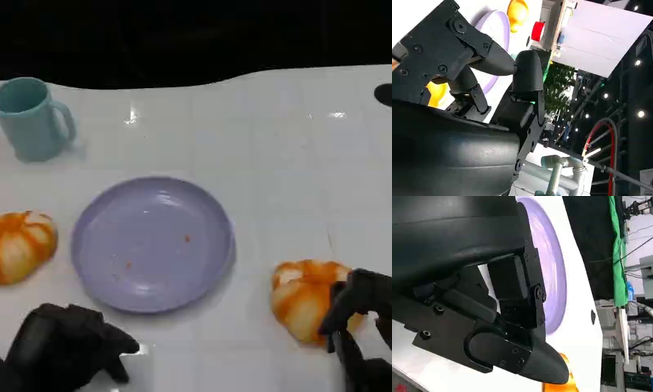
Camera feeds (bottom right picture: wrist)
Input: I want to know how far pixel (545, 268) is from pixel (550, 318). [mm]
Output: 89 mm
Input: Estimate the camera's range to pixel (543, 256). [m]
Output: 0.308 m
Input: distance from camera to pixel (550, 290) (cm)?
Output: 31.7 cm
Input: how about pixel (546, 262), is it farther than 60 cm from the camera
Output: no
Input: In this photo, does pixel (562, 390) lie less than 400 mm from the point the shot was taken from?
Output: yes
